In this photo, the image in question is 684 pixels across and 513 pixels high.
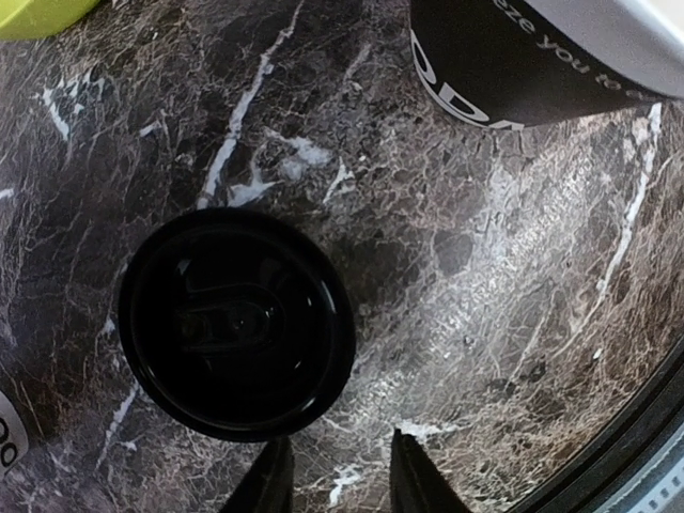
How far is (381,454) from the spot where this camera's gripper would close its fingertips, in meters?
0.069

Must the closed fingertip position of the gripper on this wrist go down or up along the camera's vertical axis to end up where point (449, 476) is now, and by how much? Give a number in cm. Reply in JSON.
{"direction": "down", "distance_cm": 5.0}

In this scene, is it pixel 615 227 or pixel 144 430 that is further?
pixel 144 430

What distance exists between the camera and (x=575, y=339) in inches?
5.26

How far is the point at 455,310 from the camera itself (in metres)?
0.137

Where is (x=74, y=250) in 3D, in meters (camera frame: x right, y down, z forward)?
(-0.128, -0.004, 0.150)

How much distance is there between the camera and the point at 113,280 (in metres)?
0.150

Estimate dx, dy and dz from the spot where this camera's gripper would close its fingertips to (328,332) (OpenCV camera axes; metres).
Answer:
(-0.004, -0.028, 0.033)

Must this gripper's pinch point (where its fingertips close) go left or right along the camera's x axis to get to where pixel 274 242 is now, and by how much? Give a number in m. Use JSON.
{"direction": "left", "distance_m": 0.022}

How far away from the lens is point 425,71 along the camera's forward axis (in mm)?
107

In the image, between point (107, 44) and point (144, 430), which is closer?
point (107, 44)

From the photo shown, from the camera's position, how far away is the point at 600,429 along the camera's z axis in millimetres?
138

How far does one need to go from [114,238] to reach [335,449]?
0.454 ft

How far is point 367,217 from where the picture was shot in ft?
0.445

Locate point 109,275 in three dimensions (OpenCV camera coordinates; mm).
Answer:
(-104, 8, 150)

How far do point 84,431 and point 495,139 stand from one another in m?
0.261

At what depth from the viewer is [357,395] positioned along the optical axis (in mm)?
146

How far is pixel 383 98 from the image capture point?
0.129m

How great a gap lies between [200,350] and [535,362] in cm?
14.1

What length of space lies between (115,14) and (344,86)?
0.412 feet

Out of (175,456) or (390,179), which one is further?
(175,456)

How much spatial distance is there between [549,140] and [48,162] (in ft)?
0.771

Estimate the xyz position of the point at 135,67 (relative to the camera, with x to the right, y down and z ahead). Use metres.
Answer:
(-0.090, -0.087, 0.135)

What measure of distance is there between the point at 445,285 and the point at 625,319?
9.4cm

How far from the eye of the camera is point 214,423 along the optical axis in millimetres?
127
